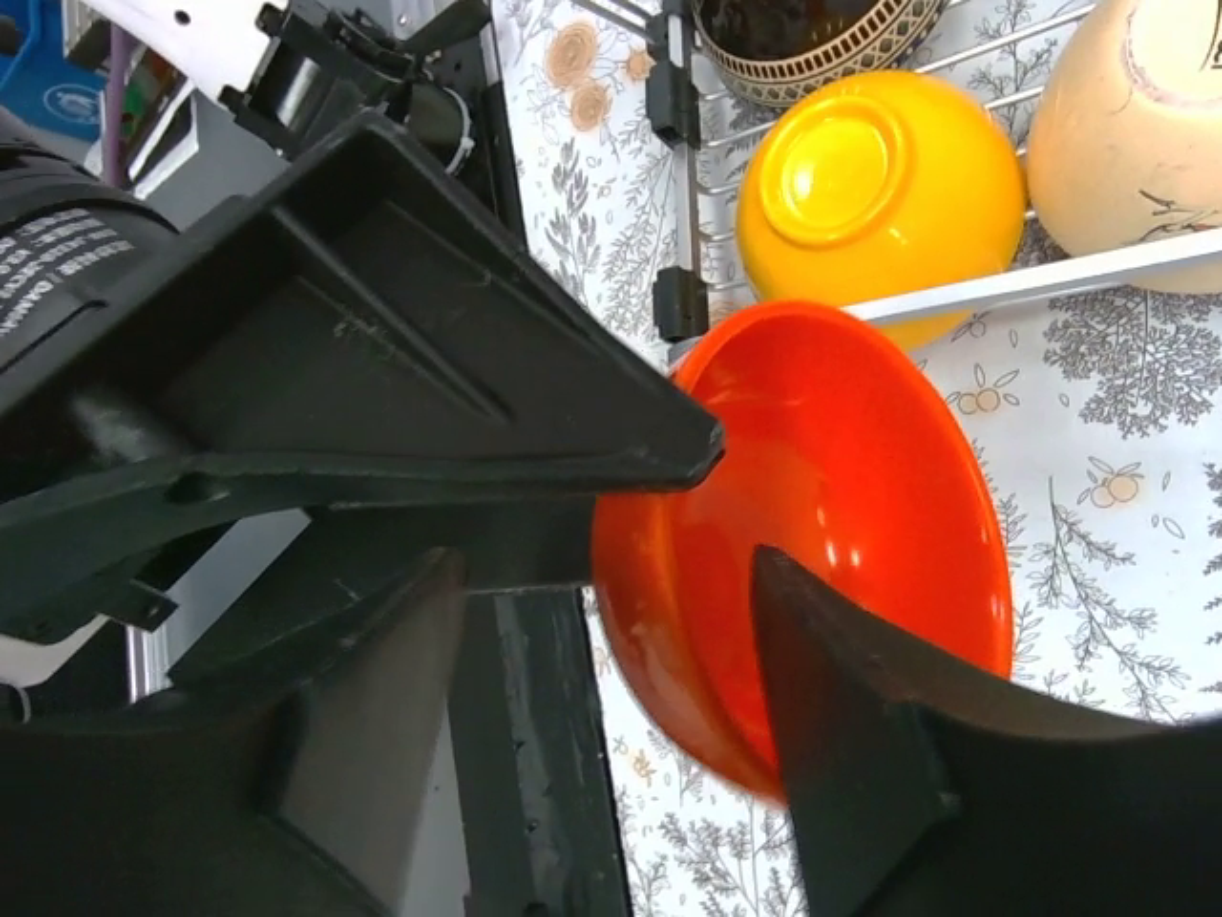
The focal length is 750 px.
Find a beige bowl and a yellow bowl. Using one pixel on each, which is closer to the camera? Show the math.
Beige bowl: at (1127, 128), depth ≈ 20.9 cm
Yellow bowl: at (884, 186), depth ≈ 24.9 cm
Depths: 20.9 < 24.9
Answer: beige bowl
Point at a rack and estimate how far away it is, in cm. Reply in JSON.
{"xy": [690, 297], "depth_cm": 30.9}
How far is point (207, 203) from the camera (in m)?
0.717
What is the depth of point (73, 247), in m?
0.137
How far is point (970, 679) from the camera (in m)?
0.082
